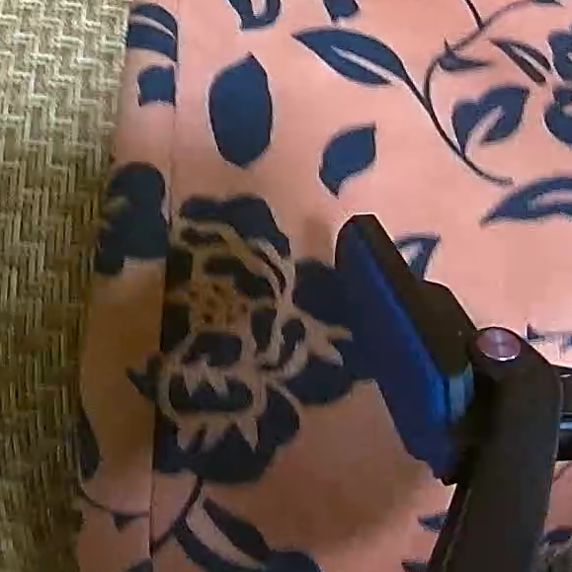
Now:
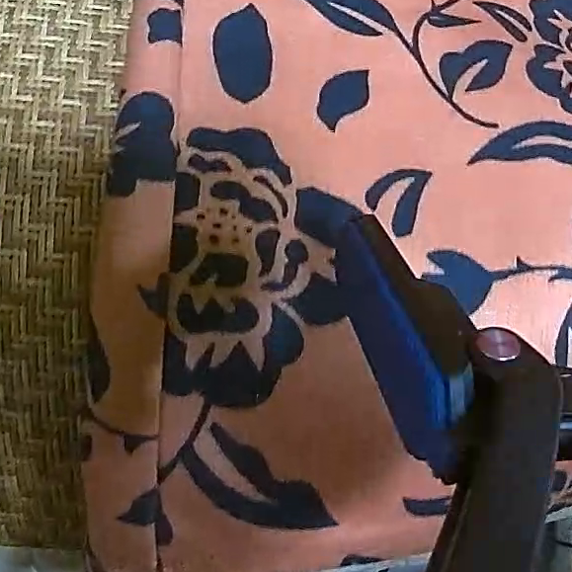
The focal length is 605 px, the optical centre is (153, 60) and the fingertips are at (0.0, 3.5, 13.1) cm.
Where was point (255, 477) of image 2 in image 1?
[249, 548]
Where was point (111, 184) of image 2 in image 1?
[98, 263]
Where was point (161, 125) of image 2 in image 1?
[151, 199]
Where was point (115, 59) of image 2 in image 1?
[105, 117]
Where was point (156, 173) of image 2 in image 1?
[146, 250]
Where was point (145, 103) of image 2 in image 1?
[135, 174]
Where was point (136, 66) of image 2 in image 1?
[126, 131]
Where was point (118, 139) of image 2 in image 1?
[106, 211]
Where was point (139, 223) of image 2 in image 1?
[128, 303]
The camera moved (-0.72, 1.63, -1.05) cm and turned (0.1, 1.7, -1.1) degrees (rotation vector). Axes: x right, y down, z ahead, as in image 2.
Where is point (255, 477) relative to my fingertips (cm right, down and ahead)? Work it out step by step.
In image 1: (249, 548)
Lens distortion: too large to triangulate
Depth: about 11.8 cm
Right of the camera: about 2.4 cm
Down from the camera: about 10.0 cm
From the fingertips = (right, down, depth) - fingertips = (2.4, 10.0, 11.8) - (0.0, 3.5, 13.1) = (2.4, 6.5, -1.3) cm
Would closing now pinch that exact spot? no
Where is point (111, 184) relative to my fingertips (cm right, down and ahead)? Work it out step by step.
In image 1: (98, 263)
Lens distortion: small
With the camera's turn undone = (98, 263) rotated by (-0.1, -1.7, 1.1) degrees = (76, 264)
Disparity in y = 264 - 184 = 80 px
Pixels from centre = 264 - 60 = 204 px
Depth = (focal length * move down - pixels from centre * move ahead) / disparity = (605 * 1.63 - 204 * (-1.05)) / 80 = (986.15 - (-214.2)) / 80 = 1200.35 / 80 = 15.0 cm
Right of the camera = (x - centre x) * depth / focal length = (111 - 153) * 15.0 / 605 = -1.0 cm
Down from the camera = (y - centre y) * depth / focal length = (184 - 60) * 15.0 / 605 = 3.1 cm
From the fingertips = (right, down, depth) - fingertips = (-1.0, 3.1, 15.0) - (0.0, 3.5, 13.1) = (-1.0, -0.4, 1.9) cm
Would closing now pinch that exact spot? no
